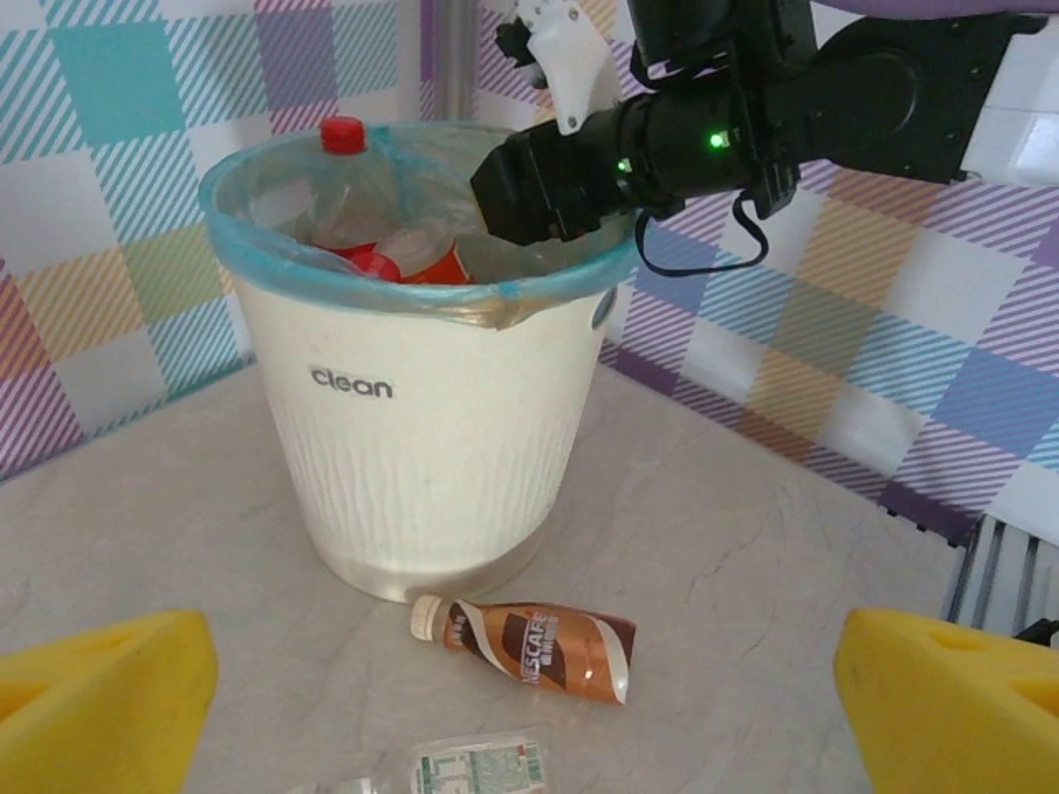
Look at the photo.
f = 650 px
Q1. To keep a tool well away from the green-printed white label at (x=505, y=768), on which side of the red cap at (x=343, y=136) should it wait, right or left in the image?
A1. left

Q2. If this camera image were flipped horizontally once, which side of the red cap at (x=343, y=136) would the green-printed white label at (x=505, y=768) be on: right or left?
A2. left

